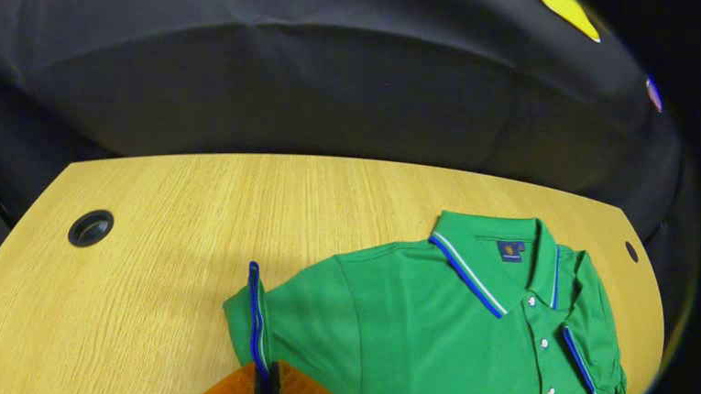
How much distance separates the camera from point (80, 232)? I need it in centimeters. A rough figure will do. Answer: 19 centimetres
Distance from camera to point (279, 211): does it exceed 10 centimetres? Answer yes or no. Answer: yes
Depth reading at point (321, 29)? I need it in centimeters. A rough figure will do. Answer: 24 centimetres
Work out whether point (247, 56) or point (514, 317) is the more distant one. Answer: point (247, 56)
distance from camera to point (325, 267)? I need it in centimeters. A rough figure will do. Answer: 21 centimetres
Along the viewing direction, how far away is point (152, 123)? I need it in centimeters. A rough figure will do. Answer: 28 centimetres
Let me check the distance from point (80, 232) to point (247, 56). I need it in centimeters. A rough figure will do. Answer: 26 centimetres
